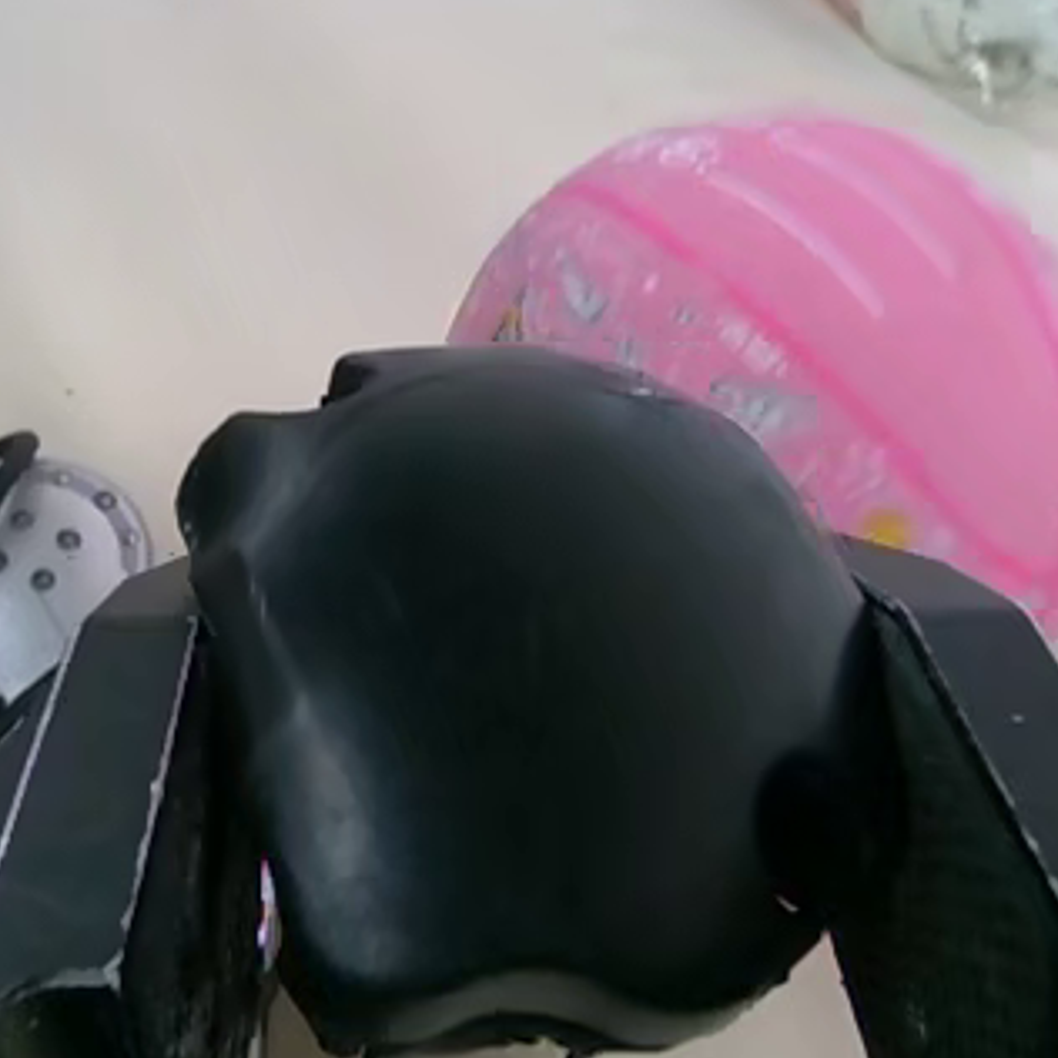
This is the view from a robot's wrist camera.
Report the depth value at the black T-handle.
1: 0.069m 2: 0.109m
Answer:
1
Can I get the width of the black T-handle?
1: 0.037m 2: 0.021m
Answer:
1
